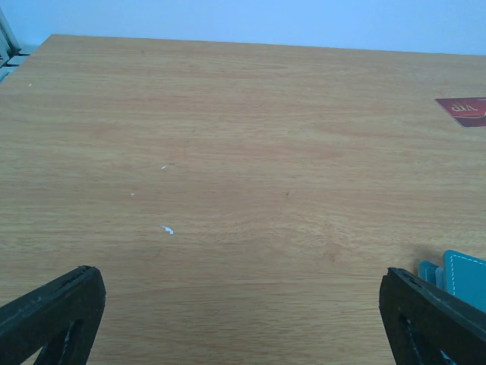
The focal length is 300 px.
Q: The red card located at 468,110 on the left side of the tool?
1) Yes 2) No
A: 2
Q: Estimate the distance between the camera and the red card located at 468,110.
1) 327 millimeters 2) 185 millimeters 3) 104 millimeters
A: 1
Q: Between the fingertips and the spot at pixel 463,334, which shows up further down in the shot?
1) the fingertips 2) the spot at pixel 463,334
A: 2
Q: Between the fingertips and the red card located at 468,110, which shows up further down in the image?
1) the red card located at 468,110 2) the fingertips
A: 2
